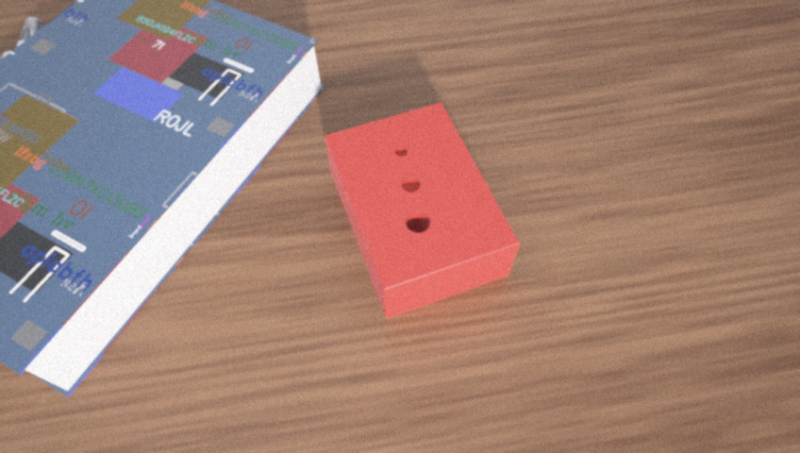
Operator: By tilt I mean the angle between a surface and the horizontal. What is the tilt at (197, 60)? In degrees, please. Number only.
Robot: 0
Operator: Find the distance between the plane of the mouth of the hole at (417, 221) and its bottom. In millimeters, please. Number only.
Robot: 14
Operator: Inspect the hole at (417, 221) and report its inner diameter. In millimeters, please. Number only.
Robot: 11
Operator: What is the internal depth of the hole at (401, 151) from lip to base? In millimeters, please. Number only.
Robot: 3
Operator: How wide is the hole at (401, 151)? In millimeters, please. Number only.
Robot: 6
